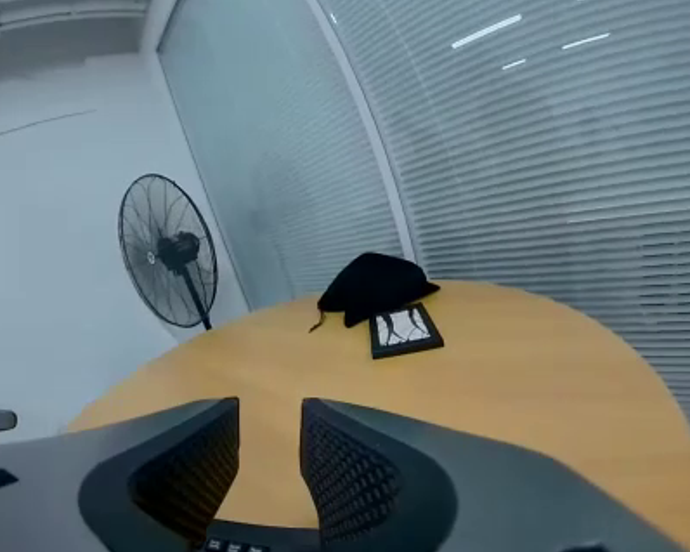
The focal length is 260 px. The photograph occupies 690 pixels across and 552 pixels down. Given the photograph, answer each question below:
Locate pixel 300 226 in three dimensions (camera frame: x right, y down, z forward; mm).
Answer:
(-169, -194, 1005)

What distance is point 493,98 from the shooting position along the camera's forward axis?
50.3 centimetres

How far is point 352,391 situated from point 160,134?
1785 mm

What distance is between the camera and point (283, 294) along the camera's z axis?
1246 millimetres

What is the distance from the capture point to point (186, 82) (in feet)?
3.34

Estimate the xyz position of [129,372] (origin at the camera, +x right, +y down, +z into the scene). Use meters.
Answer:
(-1.141, 0.556, 1.074)

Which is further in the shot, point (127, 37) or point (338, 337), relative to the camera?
point (127, 37)

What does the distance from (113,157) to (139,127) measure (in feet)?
0.88

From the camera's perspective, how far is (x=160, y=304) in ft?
3.53

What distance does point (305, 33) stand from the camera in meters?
0.64

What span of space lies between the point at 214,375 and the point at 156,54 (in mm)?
1903

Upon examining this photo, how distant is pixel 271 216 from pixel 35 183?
1.34 m

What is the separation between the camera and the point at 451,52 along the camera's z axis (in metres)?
0.50

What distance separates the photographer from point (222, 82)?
35.31 inches

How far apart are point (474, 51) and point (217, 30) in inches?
40.75

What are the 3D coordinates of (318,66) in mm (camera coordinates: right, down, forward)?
(-50, -639, 675)

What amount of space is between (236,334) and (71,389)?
1.19 meters

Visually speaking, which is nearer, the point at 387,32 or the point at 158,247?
the point at 387,32

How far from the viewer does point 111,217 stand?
1.04 metres

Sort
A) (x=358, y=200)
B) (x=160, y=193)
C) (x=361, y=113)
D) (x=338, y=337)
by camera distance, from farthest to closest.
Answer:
1. (x=160, y=193)
2. (x=358, y=200)
3. (x=361, y=113)
4. (x=338, y=337)

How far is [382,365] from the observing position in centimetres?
39.4

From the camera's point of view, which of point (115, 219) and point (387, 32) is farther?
point (115, 219)

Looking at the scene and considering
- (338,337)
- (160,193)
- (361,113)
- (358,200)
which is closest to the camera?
(338,337)
